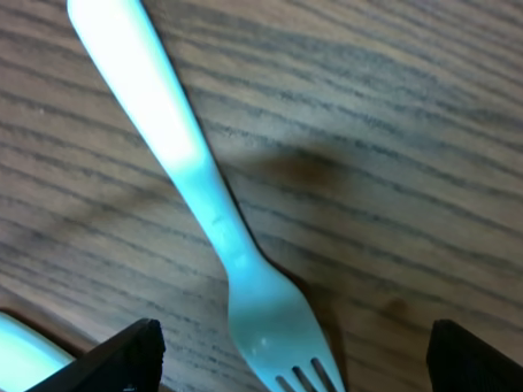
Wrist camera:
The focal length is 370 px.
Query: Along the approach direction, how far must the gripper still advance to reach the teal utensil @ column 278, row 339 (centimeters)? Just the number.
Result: 1.3
